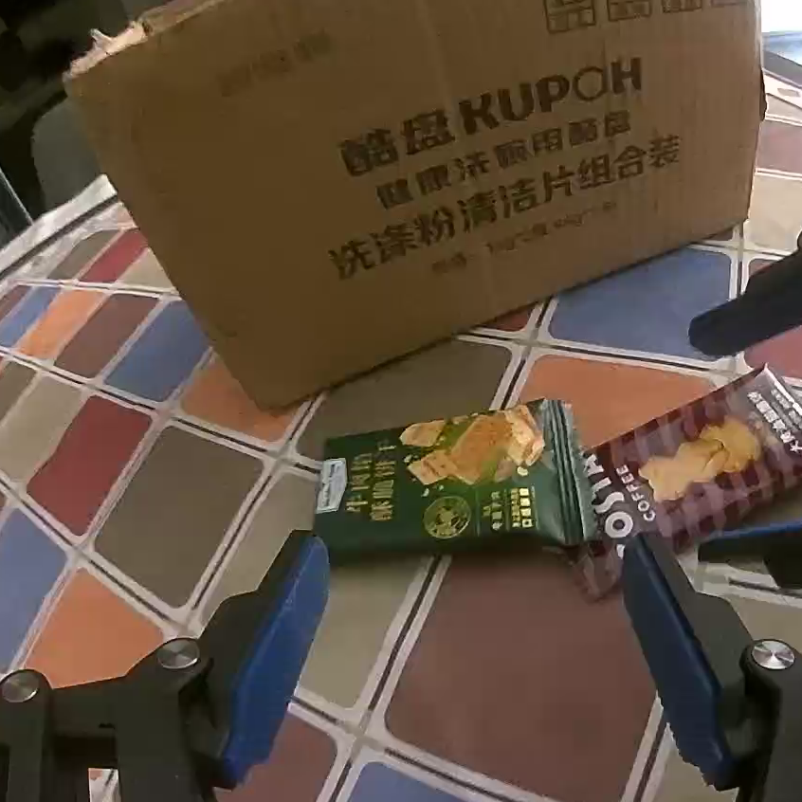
[request] In the sentence 'the brown cardboard box at column 363, row 148 is ___ than the green snack bag at column 489, row 477', which word makes the sentence true, bigger or smaller?
A. smaller
B. bigger
[reply] B
[request] To get the red candy packet at column 689, row 473 more centred, should the arm rotate the camera a bit left?
A. no
B. yes
[reply] A
[request] The brown cardboard box at column 363, row 148 is smaller than the green snack bag at column 489, row 477 in real life: false or true?
A. false
B. true
[reply] A
